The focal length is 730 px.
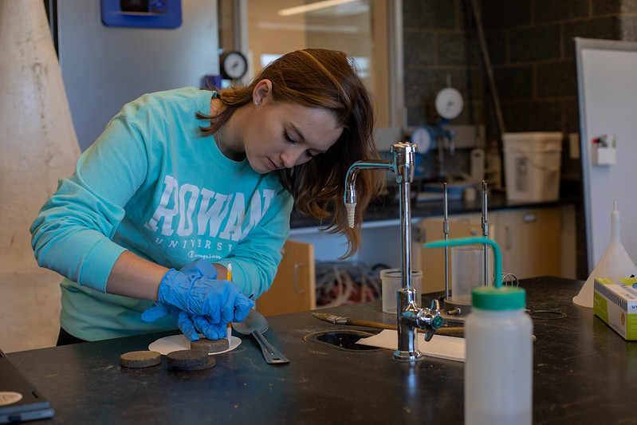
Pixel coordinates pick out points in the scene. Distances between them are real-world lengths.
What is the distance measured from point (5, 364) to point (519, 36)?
12.3 feet

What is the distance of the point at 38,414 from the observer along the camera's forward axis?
101 centimetres

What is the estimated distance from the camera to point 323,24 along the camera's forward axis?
158 inches

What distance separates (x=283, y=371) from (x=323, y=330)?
0.92ft

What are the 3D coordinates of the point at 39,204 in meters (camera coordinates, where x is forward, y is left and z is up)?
(2.38, 0.91, 0.03)

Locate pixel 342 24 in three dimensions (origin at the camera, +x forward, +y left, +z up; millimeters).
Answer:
(4074, -134, 1054)

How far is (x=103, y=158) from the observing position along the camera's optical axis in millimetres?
1389

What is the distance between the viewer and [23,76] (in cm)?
237

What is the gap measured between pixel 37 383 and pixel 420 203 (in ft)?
9.46

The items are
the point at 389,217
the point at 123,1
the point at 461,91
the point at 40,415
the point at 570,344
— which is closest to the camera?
the point at 40,415

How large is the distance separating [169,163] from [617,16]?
3.01 metres

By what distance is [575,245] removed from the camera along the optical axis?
13.0 ft

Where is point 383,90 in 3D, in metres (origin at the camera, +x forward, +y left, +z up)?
(4.18, -0.37, 0.70)

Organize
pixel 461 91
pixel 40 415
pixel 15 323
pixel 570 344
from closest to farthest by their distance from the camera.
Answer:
pixel 40 415
pixel 570 344
pixel 15 323
pixel 461 91

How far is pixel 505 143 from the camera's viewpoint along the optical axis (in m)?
4.05

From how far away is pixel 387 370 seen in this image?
3.98 ft

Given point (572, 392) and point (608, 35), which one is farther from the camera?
point (608, 35)

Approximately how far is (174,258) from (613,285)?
3.02ft

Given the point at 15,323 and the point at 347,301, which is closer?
the point at 15,323

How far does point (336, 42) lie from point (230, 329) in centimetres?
295

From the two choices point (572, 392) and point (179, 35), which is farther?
point (179, 35)

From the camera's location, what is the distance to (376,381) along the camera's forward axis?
115 centimetres

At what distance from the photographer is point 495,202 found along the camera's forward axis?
3.76 meters
